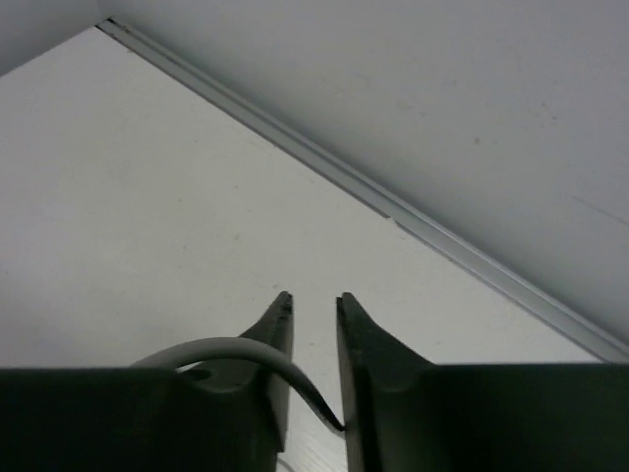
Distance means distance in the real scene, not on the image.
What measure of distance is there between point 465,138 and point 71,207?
525 mm

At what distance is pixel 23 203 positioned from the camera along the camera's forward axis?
522 mm

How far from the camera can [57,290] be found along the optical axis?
0.47 meters

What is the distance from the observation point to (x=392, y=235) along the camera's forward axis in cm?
56.7

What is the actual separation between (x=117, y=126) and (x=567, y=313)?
2.362 ft

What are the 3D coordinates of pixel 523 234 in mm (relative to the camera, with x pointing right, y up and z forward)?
(291, 2, 540)

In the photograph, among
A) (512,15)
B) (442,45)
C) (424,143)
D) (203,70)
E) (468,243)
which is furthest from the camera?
(203,70)

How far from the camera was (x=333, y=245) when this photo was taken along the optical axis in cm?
54.9

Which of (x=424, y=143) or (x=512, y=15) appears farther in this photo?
(x=424, y=143)

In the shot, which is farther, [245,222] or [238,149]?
[238,149]

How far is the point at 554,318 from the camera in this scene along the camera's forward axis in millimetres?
547

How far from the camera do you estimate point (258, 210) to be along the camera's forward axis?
1.836ft

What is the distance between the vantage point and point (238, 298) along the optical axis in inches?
19.56

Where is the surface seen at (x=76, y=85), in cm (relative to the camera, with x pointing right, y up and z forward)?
(-37.8, 23.9, 62.6)

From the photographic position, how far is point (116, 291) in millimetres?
483

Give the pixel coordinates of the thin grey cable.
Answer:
(230,348)

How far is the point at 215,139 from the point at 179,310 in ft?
0.89

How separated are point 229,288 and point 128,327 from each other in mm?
125
